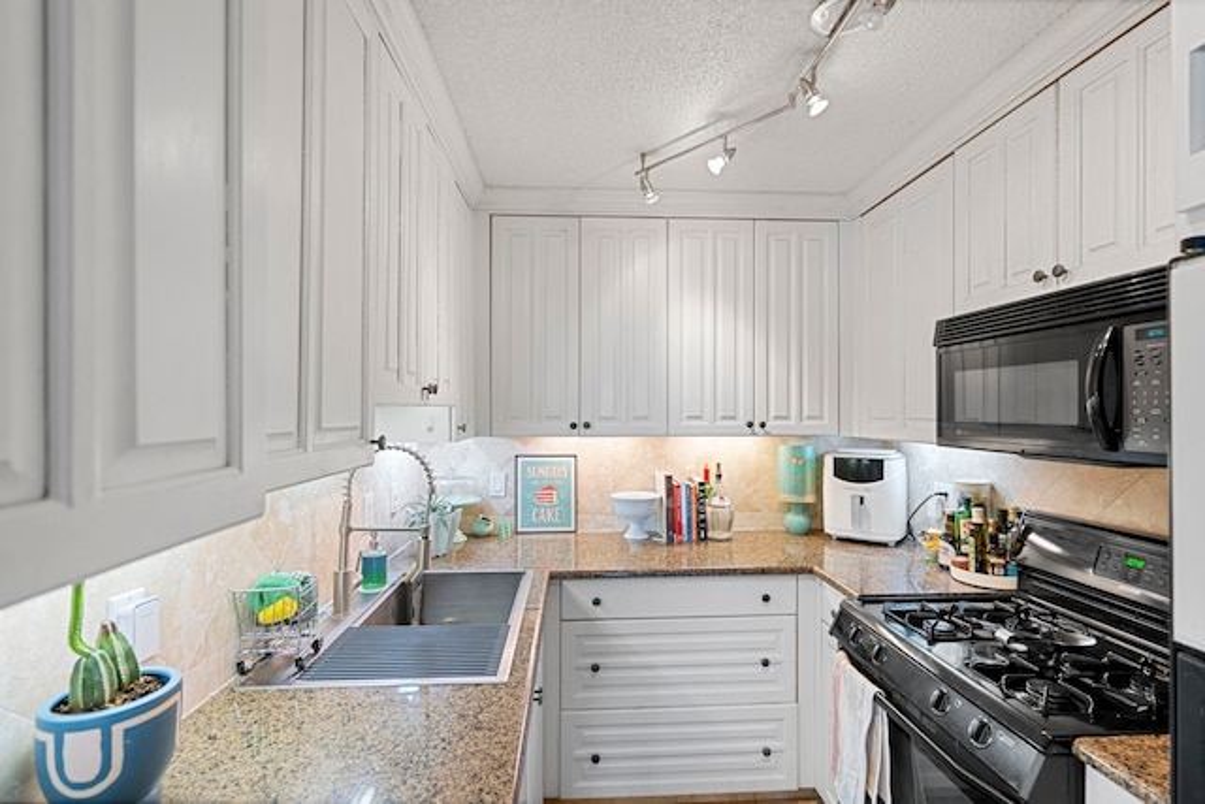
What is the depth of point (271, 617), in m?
1.289
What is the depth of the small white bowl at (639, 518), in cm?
277.5
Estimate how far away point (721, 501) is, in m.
2.803
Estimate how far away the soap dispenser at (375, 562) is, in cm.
184.9
